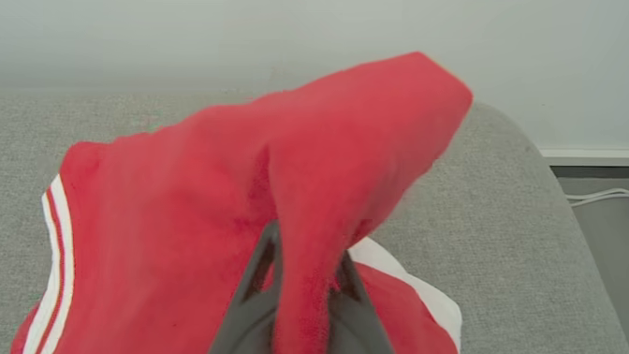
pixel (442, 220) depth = 295 mm.
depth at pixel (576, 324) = 266 mm.
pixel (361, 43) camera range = 460 mm.
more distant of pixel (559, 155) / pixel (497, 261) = Pixel (559, 155).
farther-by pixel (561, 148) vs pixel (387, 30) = 214 mm.
